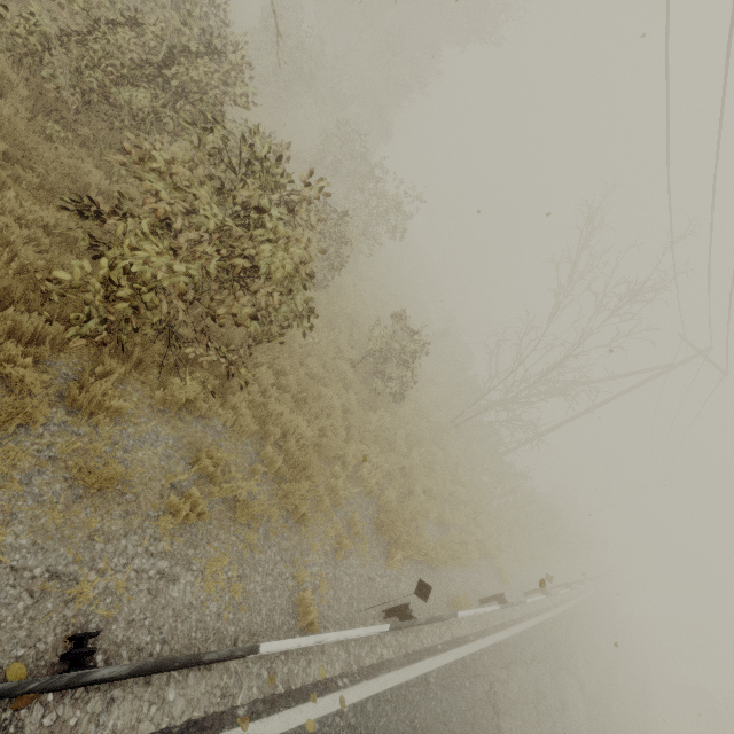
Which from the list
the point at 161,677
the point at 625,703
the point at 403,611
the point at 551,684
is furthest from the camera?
the point at 625,703

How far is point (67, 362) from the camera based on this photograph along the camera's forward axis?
434cm

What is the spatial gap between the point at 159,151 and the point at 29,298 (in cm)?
222

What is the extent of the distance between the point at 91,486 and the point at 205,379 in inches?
90.9

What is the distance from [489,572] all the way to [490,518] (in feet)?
9.11

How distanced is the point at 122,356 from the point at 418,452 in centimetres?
817

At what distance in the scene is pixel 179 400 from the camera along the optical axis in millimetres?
5098

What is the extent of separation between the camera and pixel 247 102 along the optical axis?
7426 mm

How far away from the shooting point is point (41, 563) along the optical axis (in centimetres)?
320

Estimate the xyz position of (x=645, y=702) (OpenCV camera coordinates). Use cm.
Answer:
(1648, 1988, 2175)

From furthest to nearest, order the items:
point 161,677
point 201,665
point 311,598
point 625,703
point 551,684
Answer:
point 625,703 → point 551,684 → point 311,598 → point 201,665 → point 161,677

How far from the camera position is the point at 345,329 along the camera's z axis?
478 inches

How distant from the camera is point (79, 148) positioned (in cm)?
650

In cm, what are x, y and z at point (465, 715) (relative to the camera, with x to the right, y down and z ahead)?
(180, 639, 674)

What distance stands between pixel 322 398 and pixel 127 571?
15.6 feet

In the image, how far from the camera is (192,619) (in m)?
3.97

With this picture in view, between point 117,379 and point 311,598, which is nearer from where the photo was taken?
point 117,379

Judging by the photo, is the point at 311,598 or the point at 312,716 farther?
the point at 311,598

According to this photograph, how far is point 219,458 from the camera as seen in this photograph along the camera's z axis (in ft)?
16.6

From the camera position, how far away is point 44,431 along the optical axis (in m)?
3.72

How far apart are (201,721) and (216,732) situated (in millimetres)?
174
